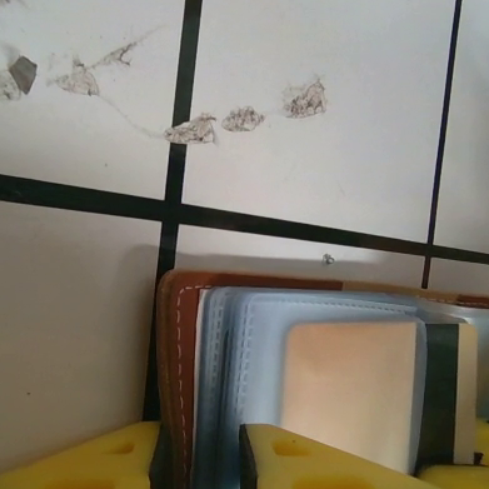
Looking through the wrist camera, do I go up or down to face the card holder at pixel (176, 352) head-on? Up
